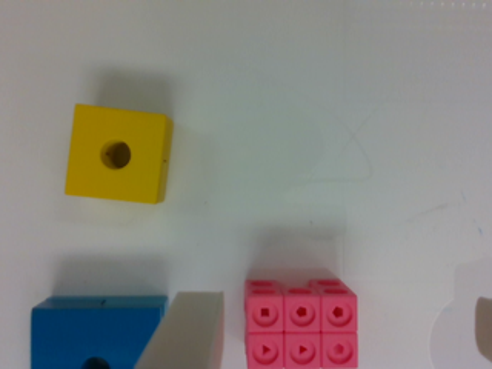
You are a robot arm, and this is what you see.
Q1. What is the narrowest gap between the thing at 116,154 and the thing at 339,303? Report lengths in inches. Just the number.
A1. 4

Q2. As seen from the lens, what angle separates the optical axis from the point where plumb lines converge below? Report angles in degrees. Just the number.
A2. 1

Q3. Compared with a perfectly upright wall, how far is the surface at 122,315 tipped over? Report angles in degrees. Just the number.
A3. 88

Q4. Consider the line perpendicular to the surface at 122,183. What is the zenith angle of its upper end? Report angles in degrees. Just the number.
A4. 0

